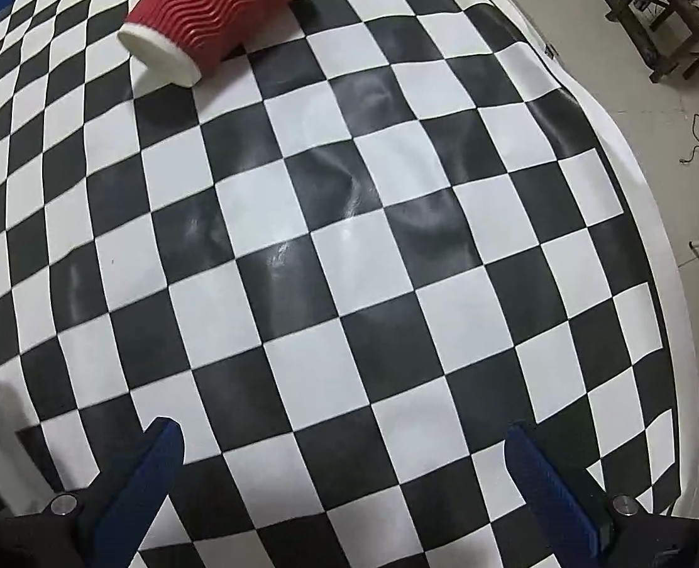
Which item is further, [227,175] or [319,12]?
[319,12]

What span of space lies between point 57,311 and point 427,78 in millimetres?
225

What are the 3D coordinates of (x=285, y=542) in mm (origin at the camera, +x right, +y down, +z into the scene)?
(-29, 114, 142)

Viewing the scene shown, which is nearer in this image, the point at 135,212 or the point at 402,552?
the point at 402,552

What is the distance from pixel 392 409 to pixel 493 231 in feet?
0.300

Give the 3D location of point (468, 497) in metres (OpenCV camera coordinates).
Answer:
(0.054, 0.094, 0.148)

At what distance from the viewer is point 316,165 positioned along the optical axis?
0.170m

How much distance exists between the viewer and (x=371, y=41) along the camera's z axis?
185mm

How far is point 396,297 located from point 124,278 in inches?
4.89

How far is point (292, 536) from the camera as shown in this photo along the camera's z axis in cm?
14.3

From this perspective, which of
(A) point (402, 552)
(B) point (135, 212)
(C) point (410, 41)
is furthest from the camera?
(C) point (410, 41)

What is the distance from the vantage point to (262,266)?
0.532ft

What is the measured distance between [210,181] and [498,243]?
0.136 metres

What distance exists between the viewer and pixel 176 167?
16.8 cm

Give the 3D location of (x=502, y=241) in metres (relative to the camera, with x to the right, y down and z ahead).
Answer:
(0.070, -0.020, 0.168)

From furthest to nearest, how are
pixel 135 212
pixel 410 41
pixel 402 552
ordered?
1. pixel 410 41
2. pixel 135 212
3. pixel 402 552

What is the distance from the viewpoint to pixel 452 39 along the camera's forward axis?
188mm

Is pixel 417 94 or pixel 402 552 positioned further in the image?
pixel 417 94

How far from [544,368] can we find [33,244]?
271 mm

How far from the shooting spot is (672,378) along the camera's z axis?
16.2cm

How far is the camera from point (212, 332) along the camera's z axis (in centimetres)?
15.7

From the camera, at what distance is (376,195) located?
0.169m

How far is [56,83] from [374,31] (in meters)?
0.209
